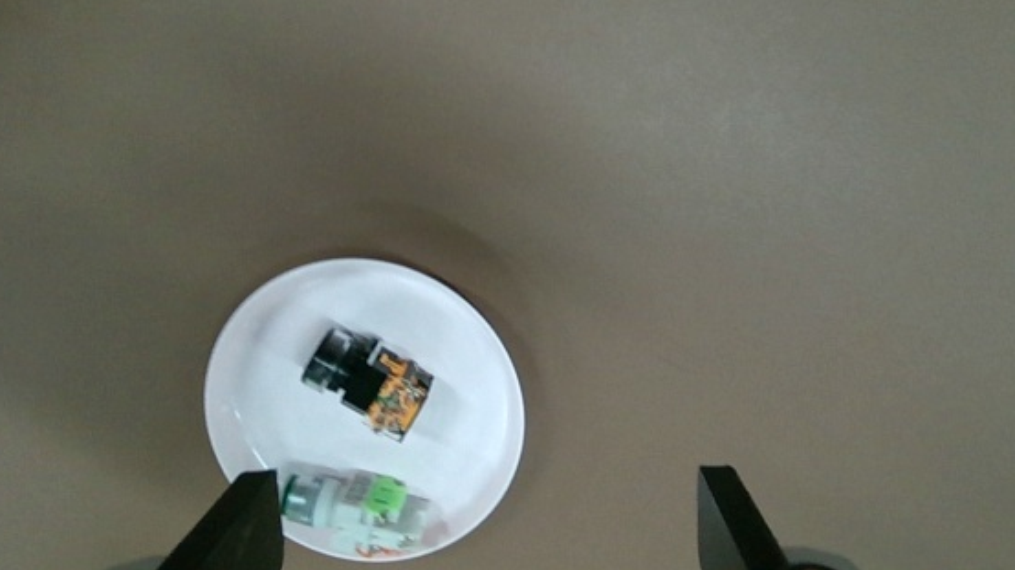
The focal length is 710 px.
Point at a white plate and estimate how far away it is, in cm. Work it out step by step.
Pixel: (455, 459)
Edges: (223, 329), (517, 463)
Size in the image = sqrt((517 - 223)**2 + (463 - 329)**2) = 323 px
Real size ~ 18.4 cm
Depth = focal length * real size / size in the image = 710 * 18.4 / 323 = 40.4 cm
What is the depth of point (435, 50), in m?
0.38
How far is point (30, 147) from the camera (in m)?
0.40
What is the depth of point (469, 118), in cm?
38.7
